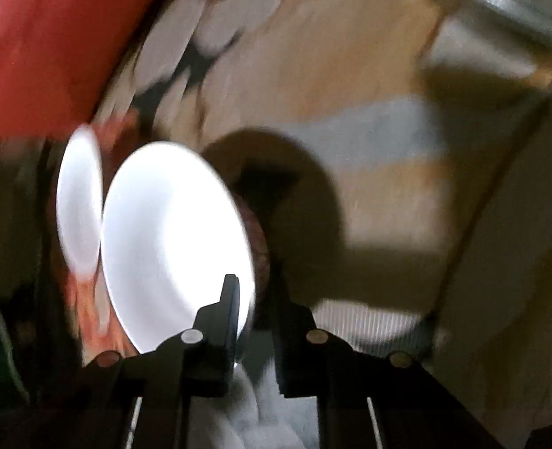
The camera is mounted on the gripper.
Pixel (125, 80) and pixel (206, 142): which of them is farther from the lens? Format: JSON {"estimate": "pixel (125, 80)"}
In the actual world, pixel (283, 16) is how far from pixel (157, 358), in millimetres? Format: JSON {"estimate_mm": 164}
Could you estimate how far pixel (283, 16) is from the camera, in millimetres? Format: JSON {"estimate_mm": 116}
dist pixel (96, 77) to pixel (125, 80), in millimetres? Format: JSON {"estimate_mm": 58}
Looking at this photo, would you say pixel (96, 77) is nearer to the camera than pixel (167, 378)? Format: JSON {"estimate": false}
Next: pixel (305, 91) or pixel (157, 358), which is closer to the camera? Format: JSON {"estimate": "pixel (157, 358)"}
